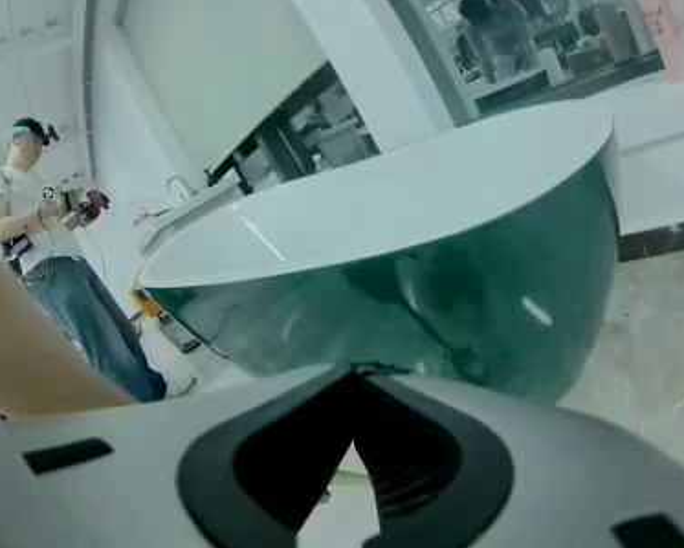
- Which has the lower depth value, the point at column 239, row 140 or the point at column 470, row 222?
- The point at column 470, row 222
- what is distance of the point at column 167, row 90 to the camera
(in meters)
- 1.48 m
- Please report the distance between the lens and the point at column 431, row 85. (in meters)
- 0.73 m
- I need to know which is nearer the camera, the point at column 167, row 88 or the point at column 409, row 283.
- The point at column 409, row 283
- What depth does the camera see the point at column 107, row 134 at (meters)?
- 2.27 m
